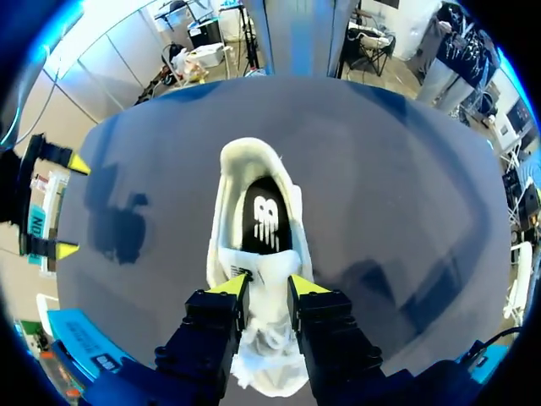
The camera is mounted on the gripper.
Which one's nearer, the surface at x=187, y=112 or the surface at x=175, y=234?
the surface at x=175, y=234
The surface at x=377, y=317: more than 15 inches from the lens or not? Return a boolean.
false
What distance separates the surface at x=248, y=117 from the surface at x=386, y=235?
11.6 inches
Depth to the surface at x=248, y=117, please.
11.4 inches
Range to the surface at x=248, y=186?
6.8 inches
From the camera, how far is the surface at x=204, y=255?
9.1 inches
